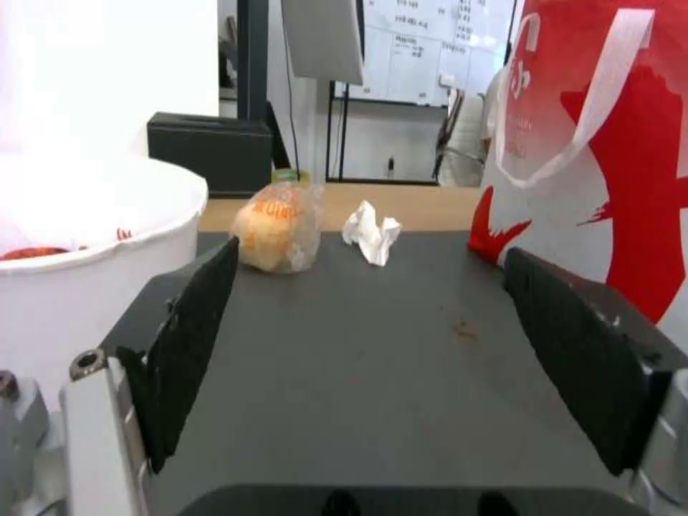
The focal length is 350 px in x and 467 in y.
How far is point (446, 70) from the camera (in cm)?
312.3
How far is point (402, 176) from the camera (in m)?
3.448
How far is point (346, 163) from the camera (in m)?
3.249
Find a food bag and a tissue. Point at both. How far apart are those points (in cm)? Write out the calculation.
Food bag: at (276, 226), depth: about 38.2 cm
Tissue: at (361, 231), depth: about 47.5 cm
Gap across the image: about 9.8 cm
Depth gap = 47.5 - 38.2 = 9.3 cm
Straight-line distance = sqrt(gap across the image^2 + depth gap^2) = sqrt(9.8^2 + 9.3^2) = 13.5 cm
